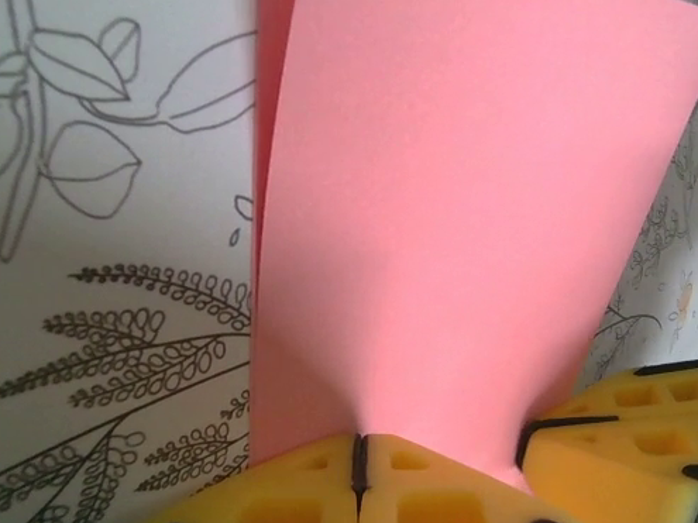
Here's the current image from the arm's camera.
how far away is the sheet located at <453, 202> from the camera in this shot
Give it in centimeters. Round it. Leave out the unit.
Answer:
9
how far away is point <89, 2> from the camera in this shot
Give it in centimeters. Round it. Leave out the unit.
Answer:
5
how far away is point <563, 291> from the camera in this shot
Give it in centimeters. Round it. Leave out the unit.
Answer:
13
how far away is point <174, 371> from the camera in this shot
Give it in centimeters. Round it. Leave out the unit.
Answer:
7
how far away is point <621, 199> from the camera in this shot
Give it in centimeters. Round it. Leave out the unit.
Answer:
13
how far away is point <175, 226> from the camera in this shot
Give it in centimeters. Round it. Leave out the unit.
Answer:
6
